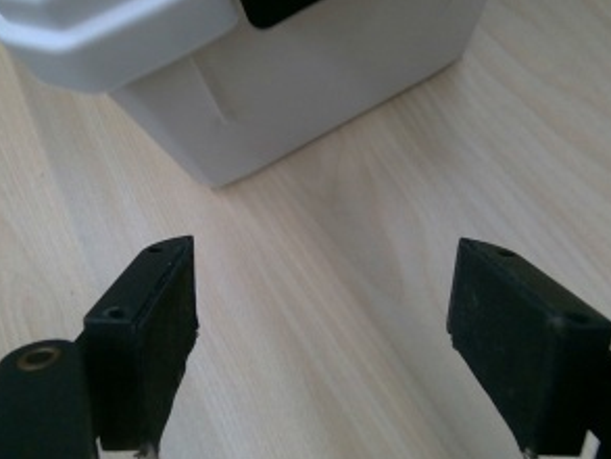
Could you estimate how far the surface at (489, 142) is from the camera in centimeters? Digits only.
23.0
What's the depth of the surface at (215, 126) in this frame in centimeters? Digits only.
17.2
Which is nearest the camera out of the surface at (430, 57) and the surface at (309, 36)?
surface at (309, 36)
How far into the scene is the surface at (163, 201), counting from the camera in centimeters? Digits only.
23.6
Along the viewing direction, how far away is the surface at (418, 449) in centimeters? Digits only.
19.6
